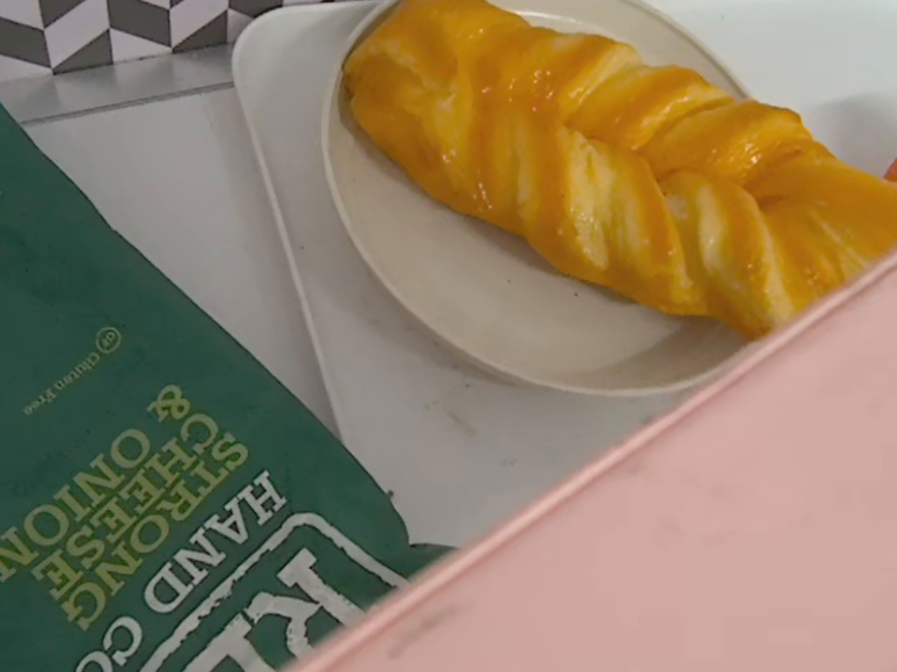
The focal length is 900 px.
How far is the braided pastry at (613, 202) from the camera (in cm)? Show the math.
True size ≈ 9.4 cm
Edges: (579, 282), (674, 64)
Size in pixels = √((674 − 579)² + (282 − 64)²) = 238 px
Depth = focal length × true size ÷ size in pixels = 900 × 9.4 ÷ 238 = 35.5 cm
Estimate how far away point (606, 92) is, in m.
0.365
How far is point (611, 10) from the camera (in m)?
0.420
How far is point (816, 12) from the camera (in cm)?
49.0
